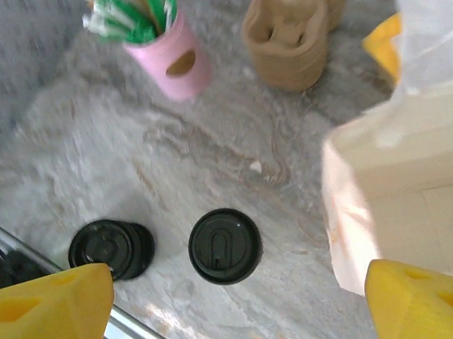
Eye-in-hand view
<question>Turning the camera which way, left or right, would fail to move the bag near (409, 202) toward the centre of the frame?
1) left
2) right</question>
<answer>1) left</answer>
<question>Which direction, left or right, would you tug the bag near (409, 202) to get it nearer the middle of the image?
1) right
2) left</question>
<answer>2) left</answer>
